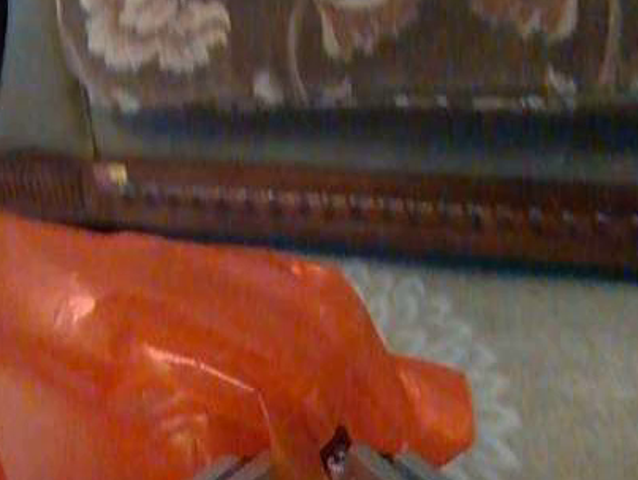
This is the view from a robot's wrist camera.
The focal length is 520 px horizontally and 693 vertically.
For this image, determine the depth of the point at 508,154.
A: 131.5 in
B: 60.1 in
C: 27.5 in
C
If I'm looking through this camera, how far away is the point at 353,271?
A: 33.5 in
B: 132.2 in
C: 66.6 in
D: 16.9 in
A
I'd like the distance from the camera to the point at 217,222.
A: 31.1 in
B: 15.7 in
A
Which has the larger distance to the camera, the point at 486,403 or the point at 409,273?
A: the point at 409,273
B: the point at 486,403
A
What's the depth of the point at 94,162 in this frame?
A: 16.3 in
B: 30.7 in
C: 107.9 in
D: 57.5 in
B
